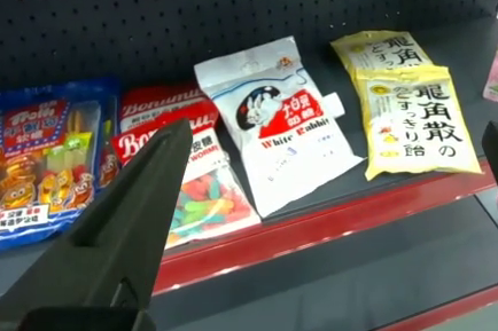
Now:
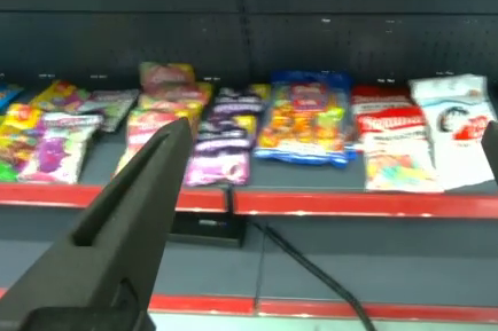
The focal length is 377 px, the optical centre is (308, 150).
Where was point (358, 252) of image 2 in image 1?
[221, 308]
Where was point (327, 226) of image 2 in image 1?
hidden
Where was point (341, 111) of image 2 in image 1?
[89, 137]
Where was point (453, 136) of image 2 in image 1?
[262, 132]
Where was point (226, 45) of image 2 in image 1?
out of view
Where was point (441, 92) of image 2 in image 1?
[238, 71]
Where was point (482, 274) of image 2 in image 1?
[378, 282]
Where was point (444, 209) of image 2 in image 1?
[274, 245]
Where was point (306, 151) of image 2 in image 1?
[18, 223]
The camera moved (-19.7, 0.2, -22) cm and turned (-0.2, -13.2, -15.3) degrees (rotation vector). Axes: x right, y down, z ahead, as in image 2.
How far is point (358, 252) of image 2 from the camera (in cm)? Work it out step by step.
In image 1: (221, 308)
Lens distortion: small
With the camera's turn undone = (221, 308) rotated by (0.2, 13.2, 15.3) degrees = (272, 284)
Shift in x = 272 - 358 = -86 px
Pixels from centre = 272 - 308 = -36 px
Depth = (focal length * move right - pixels from centre * move ahead) / shift = (377 * (-19.7) - (-36) * (-22)) / (-86) = (-7426.9 - 792) / (-86) = -8218.9 / (-86) = 95.6 cm
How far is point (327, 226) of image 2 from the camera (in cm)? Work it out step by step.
In image 1: hidden, so can't triangulate
Depth ≈ 99.7 cm
